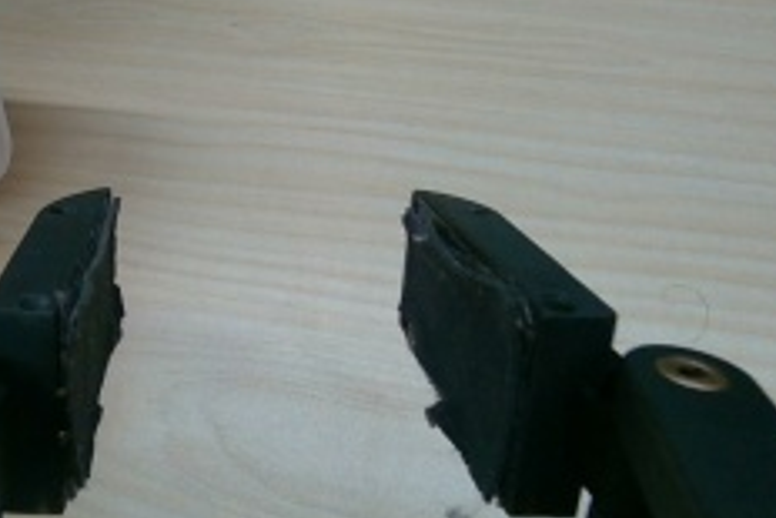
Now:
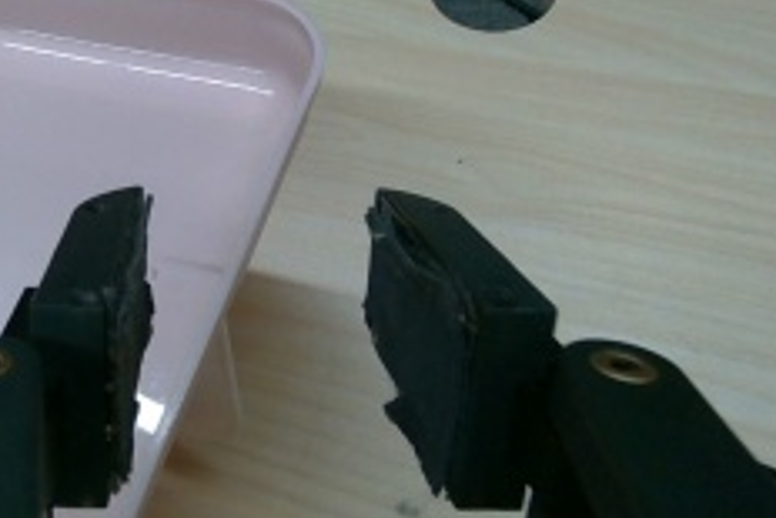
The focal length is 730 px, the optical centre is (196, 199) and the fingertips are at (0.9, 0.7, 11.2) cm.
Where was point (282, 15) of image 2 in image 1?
out of view
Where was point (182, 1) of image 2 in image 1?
out of view
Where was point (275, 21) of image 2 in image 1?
out of view
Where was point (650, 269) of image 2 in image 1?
[377, 78]
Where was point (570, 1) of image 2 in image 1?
out of view
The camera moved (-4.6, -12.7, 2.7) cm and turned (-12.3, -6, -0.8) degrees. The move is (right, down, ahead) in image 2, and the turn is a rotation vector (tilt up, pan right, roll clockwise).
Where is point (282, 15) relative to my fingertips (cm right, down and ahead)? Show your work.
Match in image 1: out of view, so can't triangulate
Estimated depth: about 18.0 cm
Right of the camera = (x - centre x) * depth / focal length = (282 - 196) * 18.0 / 730 = 2.1 cm
Down from the camera = (y - centre y) * depth / focal length = (15 - 199) * 18.0 / 730 = -4.5 cm
Offset = (right, down, depth) - fingertips = (2.1, -4.5, 18.0) - (0.9, 0.7, 11.2) = (1.2, -5.2, 6.8) cm
Between the fingers? no
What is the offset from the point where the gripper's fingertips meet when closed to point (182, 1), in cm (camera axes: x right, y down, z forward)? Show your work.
Match in image 1: out of view, so can't triangulate
Estimated depth: about 19.2 cm
Right of the camera = (x - centre x) * depth / focal length = (182 - 196) * 19.2 / 730 = -0.4 cm
Down from the camera = (y - centre y) * depth / focal length = (1 - 199) * 19.2 / 730 = -5.2 cm
Offset = (right, down, depth) - fingertips = (-0.4, -5.2, 19.2) - (0.9, 0.7, 11.2) = (-1.3, -5.9, 8.0) cm
Between the fingers? no
